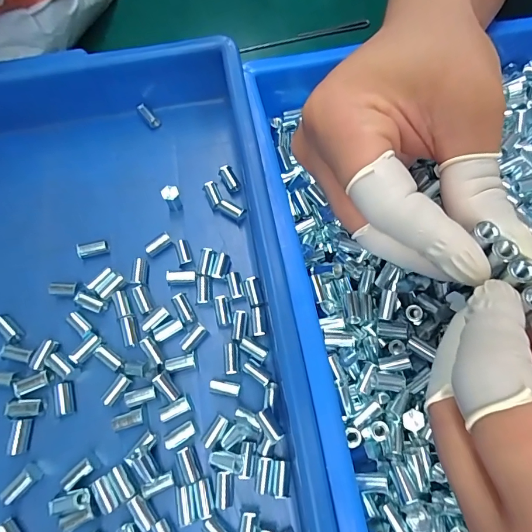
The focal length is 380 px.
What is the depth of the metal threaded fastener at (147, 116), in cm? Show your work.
Opposite edges: (138, 105), (158, 128)
Real span ≈ 2.2 cm
Span in the image = √((158 - 138)² + (128 - 105)²) = 30 px
Depth = focal length · real span / span in the image = 380 · 2.2 / 30 = 27.9 cm
